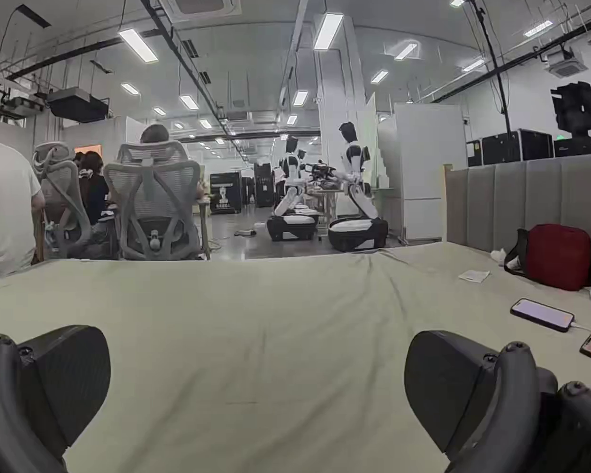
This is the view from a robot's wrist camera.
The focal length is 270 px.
the point at column 489, row 268 depth from viewpoint: 0.77 meters
the point at column 41, row 118 depth from viewpoint: 4.33 meters
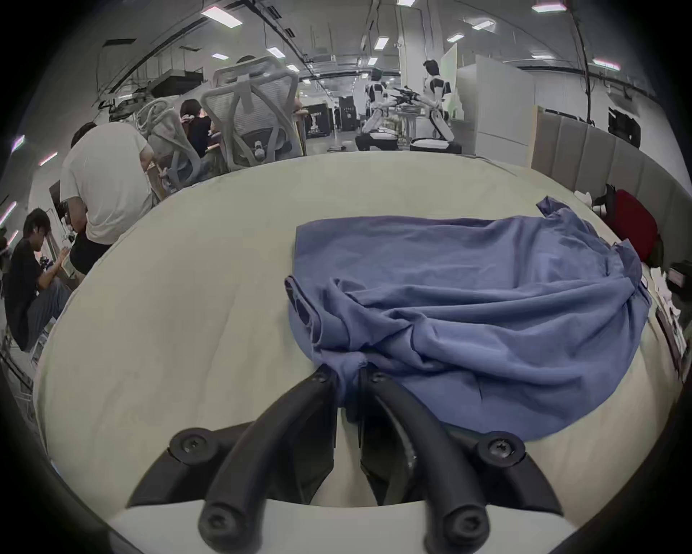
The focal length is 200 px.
the point at column 261, row 224 depth from viewpoint: 0.30 meters
the point at column 451, row 216 depth from viewpoint: 0.28 meters
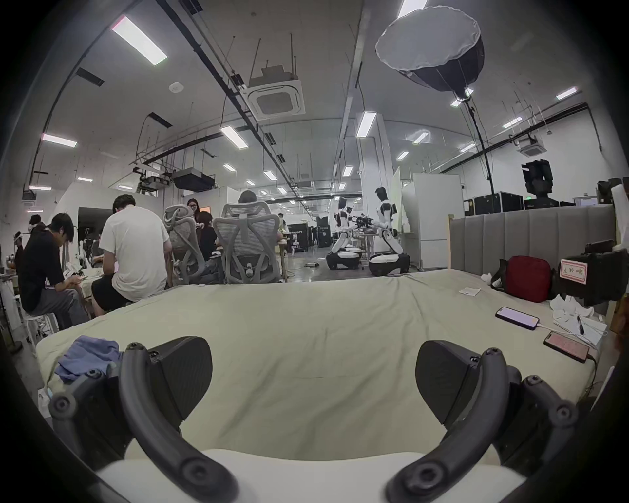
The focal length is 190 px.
the point at column 192, row 110 depth from viewpoint: 3.53 meters
the point at column 357, row 413 depth from viewpoint: 0.21 meters
